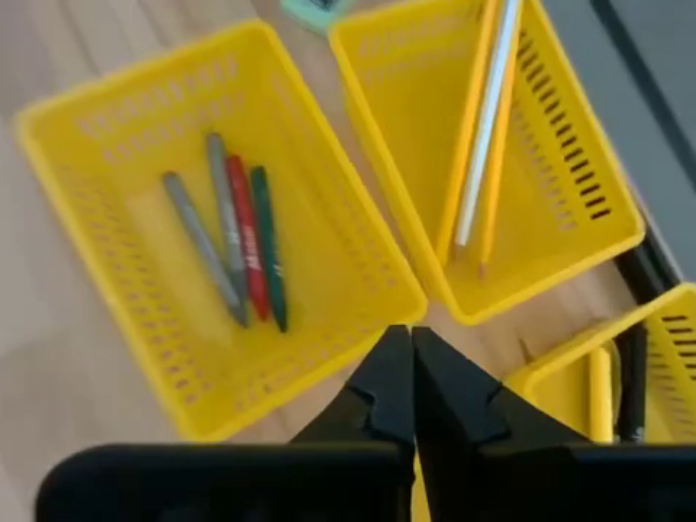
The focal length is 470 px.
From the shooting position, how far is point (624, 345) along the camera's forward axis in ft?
0.85

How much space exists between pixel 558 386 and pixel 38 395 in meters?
0.27

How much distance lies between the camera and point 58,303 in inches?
9.22

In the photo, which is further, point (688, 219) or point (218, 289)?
point (688, 219)

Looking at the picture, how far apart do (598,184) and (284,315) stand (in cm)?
17.8

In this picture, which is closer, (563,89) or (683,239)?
(563,89)

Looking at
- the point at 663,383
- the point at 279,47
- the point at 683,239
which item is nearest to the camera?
the point at 279,47

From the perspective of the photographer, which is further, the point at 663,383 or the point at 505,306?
the point at 663,383

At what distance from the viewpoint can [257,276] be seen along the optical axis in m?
0.24

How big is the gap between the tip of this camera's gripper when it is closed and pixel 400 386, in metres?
0.04

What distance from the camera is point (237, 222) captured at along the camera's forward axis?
0.803 feet

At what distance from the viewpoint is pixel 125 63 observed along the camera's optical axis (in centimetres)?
25.7

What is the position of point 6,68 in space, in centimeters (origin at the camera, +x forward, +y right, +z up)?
(24.7, -17.4, 9.8)

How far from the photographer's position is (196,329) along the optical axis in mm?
238

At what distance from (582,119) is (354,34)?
124 mm

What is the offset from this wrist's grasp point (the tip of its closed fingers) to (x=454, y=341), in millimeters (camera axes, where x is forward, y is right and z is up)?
(153, 44, -26)

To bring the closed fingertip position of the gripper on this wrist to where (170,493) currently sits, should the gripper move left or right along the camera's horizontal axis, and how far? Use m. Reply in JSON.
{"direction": "left", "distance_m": 0.029}

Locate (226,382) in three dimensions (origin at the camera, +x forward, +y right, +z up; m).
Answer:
(0.230, -0.058, -0.058)

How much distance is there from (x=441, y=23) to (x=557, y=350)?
187 millimetres

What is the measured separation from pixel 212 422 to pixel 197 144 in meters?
0.14

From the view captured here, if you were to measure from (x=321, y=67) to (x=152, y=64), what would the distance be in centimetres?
10.2

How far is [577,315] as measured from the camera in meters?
0.28

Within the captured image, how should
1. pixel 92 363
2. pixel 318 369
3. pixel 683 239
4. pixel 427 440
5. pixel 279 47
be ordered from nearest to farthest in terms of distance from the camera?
pixel 427 440, pixel 318 369, pixel 279 47, pixel 92 363, pixel 683 239

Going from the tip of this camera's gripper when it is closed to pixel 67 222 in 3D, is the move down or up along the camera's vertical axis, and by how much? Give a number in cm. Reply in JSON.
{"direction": "up", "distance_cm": 3.4}

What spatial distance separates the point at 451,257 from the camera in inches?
10.35

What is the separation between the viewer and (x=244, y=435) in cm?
23.9

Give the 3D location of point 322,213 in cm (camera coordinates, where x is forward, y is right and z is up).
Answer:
(25.1, -1.3, 2.5)
